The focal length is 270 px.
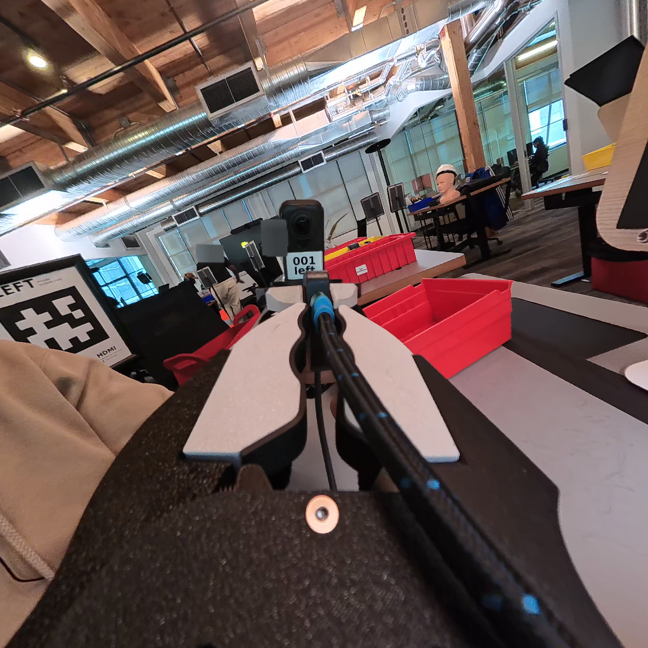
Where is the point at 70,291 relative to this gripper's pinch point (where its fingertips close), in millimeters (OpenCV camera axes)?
(-625, -72, 528)

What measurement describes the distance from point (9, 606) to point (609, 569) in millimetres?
467

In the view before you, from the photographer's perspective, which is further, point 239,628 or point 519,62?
point 519,62

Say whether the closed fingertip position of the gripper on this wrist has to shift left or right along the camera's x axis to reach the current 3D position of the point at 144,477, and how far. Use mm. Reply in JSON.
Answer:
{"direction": "left", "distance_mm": 37}

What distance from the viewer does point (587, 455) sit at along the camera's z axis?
256 millimetres

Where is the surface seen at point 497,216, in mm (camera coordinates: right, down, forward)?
(2095, -1299, 3274)

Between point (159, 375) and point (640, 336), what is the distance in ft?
4.201

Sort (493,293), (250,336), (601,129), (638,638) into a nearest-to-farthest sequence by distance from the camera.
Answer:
(250,336), (638,638), (493,293), (601,129)

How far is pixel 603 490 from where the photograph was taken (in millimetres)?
227

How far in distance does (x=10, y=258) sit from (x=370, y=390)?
5.924m

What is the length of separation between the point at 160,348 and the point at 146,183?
5373 millimetres

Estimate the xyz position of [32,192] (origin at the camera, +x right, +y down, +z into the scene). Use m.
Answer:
(-3.324, -1.496, 3.101)

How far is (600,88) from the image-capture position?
1350 millimetres

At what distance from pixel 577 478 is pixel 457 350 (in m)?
0.199

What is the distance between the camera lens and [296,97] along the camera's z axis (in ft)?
10.890

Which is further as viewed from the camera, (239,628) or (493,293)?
(493,293)

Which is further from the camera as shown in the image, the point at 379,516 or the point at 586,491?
the point at 586,491

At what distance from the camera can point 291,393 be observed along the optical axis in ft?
0.259

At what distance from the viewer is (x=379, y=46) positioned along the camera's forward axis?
10.010ft

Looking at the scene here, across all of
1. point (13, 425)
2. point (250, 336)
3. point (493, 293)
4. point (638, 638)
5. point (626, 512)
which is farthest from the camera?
point (493, 293)

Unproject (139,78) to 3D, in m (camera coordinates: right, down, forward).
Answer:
(-1.871, -2.499, 2.763)

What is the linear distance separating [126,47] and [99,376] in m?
3.844

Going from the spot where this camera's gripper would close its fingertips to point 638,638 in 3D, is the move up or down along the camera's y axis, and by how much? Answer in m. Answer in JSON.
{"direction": "down", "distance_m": 0.191}

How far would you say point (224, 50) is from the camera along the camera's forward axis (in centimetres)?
330.6

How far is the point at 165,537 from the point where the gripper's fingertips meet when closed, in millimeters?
111

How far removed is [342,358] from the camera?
8.8 cm

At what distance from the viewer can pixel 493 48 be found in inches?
174.44
